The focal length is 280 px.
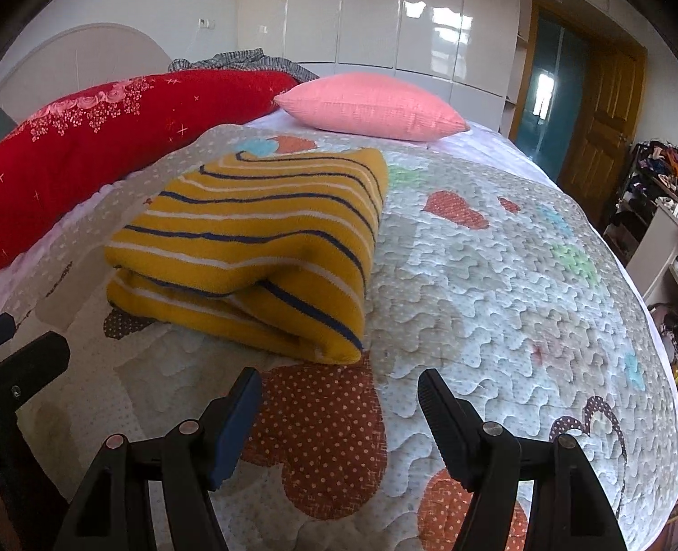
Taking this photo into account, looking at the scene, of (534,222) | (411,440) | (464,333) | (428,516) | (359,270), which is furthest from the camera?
(534,222)

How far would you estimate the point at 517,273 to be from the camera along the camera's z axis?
24.7cm

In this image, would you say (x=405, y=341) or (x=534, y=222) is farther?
(x=534, y=222)

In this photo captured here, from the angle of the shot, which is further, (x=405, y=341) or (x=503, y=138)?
(x=503, y=138)

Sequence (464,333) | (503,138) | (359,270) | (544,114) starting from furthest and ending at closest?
(544,114)
(503,138)
(464,333)
(359,270)

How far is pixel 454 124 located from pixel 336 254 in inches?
20.42

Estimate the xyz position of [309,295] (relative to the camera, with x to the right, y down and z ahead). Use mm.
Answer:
(-15, 11, 146)

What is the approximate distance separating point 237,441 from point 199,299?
113 mm

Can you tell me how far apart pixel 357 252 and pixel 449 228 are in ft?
0.574

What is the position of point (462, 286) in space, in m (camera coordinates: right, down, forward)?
(0.106, 0.008, 0.222)

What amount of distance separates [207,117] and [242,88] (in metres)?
0.207

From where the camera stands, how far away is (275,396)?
14.2 centimetres

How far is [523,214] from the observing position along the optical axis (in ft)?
1.196

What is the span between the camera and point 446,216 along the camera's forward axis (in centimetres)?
31.4

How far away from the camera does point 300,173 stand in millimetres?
221

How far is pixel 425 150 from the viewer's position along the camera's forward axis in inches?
20.60

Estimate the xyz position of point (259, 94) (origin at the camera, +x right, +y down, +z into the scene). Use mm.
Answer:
(-249, -583, 723)

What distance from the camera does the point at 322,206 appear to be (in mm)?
177

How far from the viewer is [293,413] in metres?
0.135

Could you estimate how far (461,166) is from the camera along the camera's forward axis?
1.578ft

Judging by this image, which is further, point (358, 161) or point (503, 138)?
point (503, 138)

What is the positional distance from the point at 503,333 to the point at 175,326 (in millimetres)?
247

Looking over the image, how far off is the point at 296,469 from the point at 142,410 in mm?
100
